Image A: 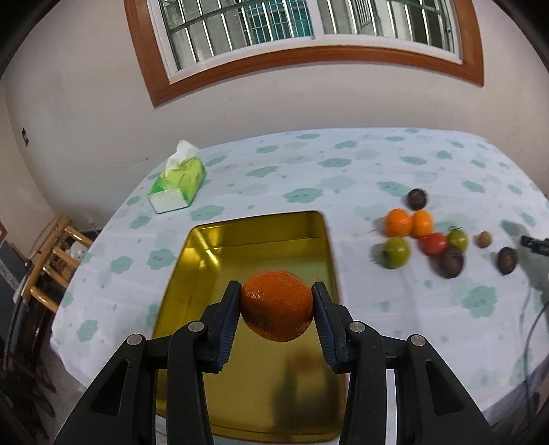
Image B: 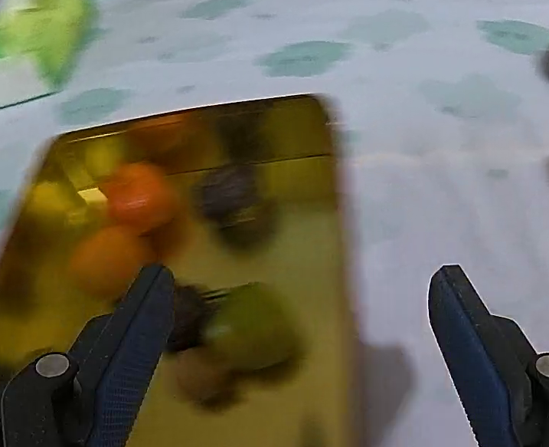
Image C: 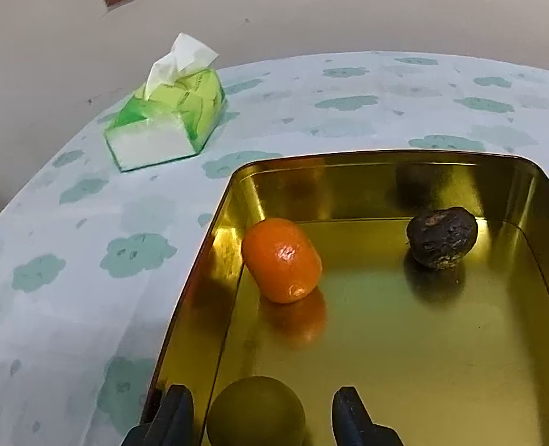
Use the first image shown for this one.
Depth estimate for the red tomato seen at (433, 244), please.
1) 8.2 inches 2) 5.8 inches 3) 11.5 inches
1) 8.2 inches
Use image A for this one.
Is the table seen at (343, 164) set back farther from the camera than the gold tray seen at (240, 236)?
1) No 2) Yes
2) Yes
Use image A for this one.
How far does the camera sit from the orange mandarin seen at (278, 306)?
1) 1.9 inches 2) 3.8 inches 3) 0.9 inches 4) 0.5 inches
2) 3.8 inches
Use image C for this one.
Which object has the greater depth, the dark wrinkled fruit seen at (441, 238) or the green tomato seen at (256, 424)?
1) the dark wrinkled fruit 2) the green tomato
1) the dark wrinkled fruit
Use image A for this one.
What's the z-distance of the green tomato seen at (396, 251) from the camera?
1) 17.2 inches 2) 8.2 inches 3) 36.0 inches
2) 8.2 inches
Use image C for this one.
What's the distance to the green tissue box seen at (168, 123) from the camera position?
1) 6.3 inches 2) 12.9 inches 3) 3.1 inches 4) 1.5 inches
2) 12.9 inches
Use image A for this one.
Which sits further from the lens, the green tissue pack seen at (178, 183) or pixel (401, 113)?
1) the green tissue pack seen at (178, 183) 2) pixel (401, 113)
2) pixel (401, 113)
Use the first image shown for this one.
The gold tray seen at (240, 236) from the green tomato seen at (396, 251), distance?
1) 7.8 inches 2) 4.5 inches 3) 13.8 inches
1) 7.8 inches
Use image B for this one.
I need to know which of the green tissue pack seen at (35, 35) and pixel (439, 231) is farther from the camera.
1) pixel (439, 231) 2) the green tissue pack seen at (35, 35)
2) the green tissue pack seen at (35, 35)
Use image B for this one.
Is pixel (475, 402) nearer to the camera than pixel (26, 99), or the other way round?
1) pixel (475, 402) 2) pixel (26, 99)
1) pixel (475, 402)
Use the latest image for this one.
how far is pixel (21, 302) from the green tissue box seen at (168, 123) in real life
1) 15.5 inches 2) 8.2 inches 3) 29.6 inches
2) 8.2 inches
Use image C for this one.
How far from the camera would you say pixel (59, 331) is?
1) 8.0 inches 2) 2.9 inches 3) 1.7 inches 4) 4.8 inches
1) 8.0 inches
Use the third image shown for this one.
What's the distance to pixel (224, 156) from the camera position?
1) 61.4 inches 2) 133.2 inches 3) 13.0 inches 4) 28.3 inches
3) 13.0 inches
